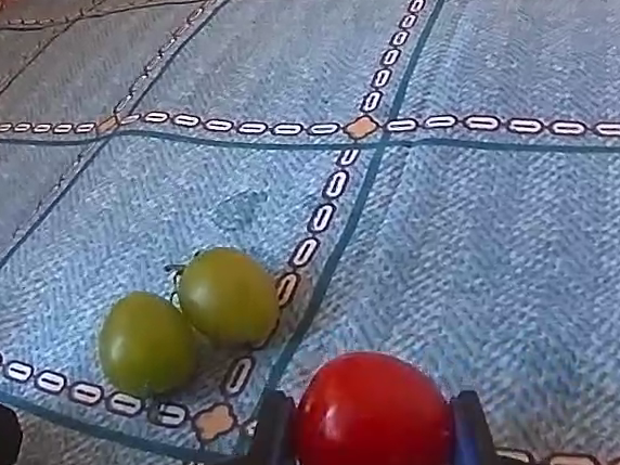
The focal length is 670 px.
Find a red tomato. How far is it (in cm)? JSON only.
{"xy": [370, 418], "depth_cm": 11.0}
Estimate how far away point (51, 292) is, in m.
0.223
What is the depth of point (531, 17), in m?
0.289
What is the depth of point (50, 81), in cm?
34.8
